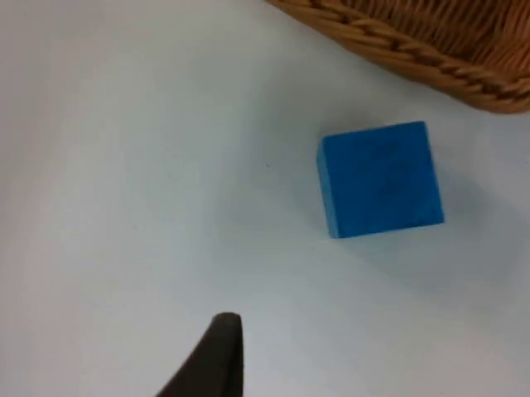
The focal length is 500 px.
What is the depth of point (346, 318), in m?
0.280
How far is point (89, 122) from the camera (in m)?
0.293
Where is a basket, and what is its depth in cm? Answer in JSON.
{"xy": [462, 47], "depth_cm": 27.6}
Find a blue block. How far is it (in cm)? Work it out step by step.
Position in the image: (378, 175)
Opposite edges: (371, 130), (387, 230)
Size in the image = sqrt((387 - 371)^2 + (230 - 130)^2) = 101 px
True size: about 4.8 cm
Depth = focal length * true size / size in the image = 500 * 4.8 / 101 = 23.8 cm
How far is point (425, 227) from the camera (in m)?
0.282
